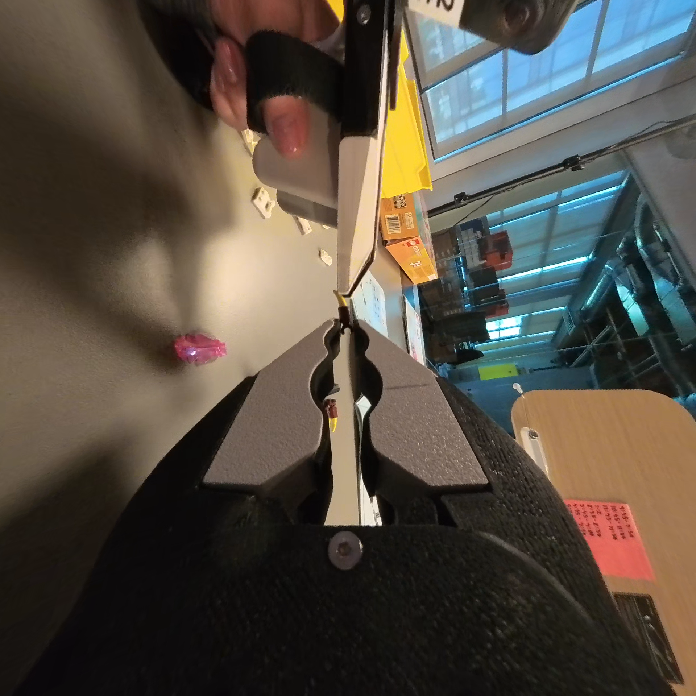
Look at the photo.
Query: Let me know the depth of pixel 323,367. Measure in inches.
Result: Estimated at 4.0 in.
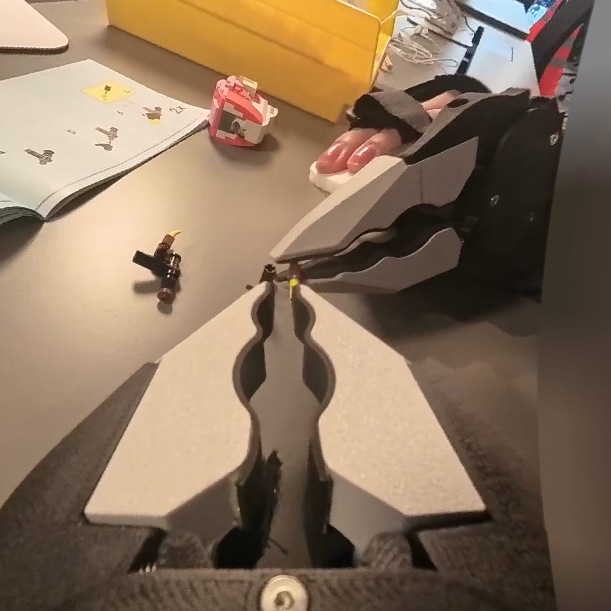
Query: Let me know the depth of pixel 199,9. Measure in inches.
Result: Estimated at 15.8 in.
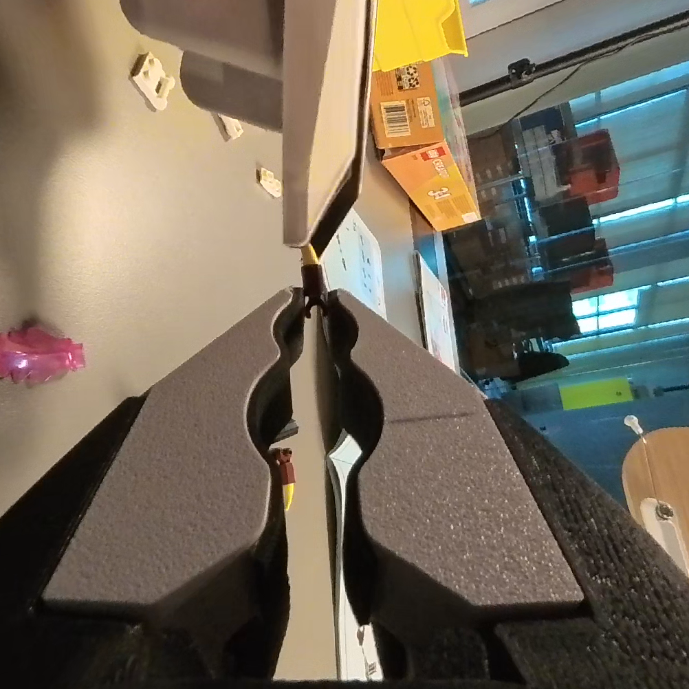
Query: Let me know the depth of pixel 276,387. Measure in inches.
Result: Estimated at 4.0 in.
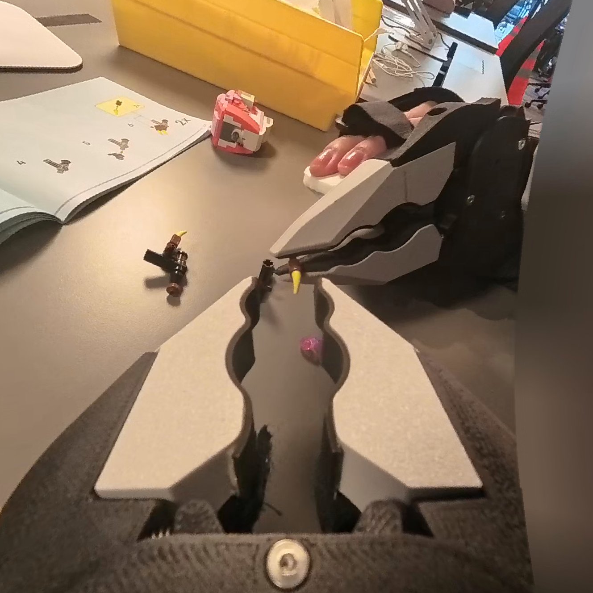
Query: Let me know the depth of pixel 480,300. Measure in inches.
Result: Estimated at 11.9 in.
